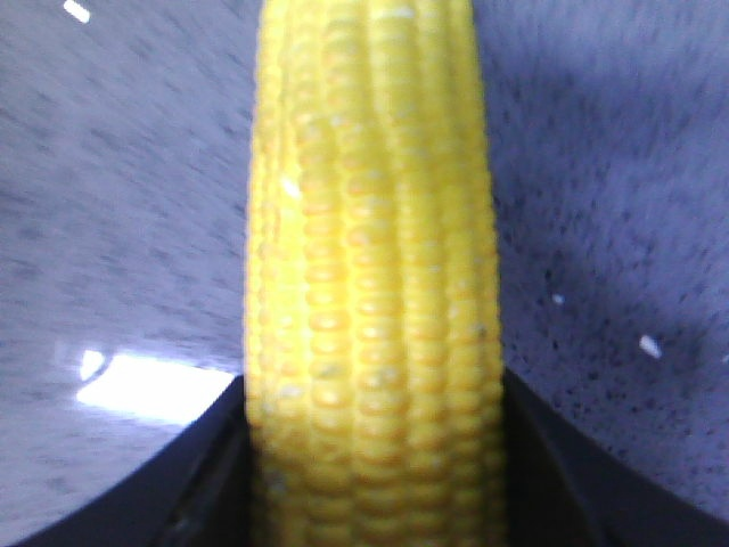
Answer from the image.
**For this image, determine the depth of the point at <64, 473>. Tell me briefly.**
In camera coordinates, the point at <64, 473> has a depth of 7.2 inches.

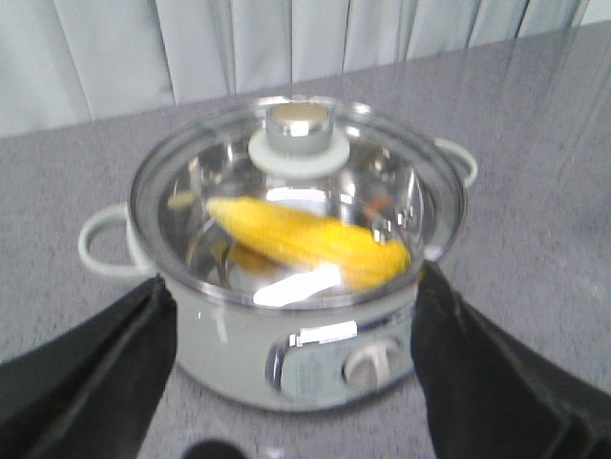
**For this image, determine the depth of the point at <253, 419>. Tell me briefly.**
In camera coordinates, the point at <253, 419> has a depth of 13.6 inches.

